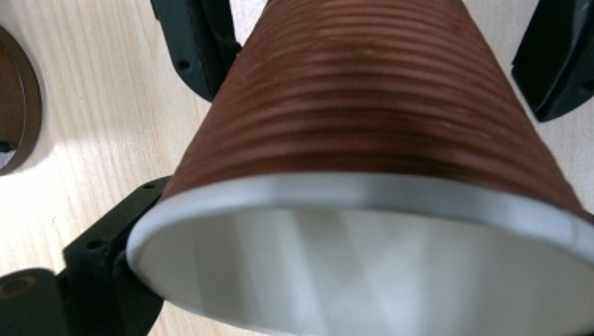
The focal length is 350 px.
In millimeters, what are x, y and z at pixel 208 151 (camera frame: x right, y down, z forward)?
(-13, -2, 50)

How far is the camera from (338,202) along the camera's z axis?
37mm

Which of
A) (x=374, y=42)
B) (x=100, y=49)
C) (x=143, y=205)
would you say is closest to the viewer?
(x=374, y=42)

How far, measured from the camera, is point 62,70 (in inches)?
8.36

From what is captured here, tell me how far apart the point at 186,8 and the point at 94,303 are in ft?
0.198

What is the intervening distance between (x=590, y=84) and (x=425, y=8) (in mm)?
46

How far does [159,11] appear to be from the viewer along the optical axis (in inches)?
2.90

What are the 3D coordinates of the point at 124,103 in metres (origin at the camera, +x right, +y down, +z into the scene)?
(-0.104, -0.039, 0.209)

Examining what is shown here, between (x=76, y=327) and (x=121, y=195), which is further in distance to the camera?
(x=121, y=195)

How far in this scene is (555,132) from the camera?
167 millimetres

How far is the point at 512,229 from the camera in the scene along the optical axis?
36 millimetres

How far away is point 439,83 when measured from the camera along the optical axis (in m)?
0.048

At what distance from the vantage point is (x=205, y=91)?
0.088 m

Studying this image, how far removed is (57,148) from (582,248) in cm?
26.3

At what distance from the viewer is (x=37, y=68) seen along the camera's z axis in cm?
21.5

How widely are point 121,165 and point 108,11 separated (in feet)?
0.297

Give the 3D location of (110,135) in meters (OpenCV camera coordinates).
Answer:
(-0.115, -0.020, 0.214)

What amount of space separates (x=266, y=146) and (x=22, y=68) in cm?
23.8

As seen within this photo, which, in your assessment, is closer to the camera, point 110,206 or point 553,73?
point 553,73

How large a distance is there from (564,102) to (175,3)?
8.9 centimetres

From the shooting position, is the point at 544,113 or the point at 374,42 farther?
the point at 544,113

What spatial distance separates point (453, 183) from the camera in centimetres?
3.7

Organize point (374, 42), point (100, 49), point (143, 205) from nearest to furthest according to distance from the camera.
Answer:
1. point (374, 42)
2. point (143, 205)
3. point (100, 49)
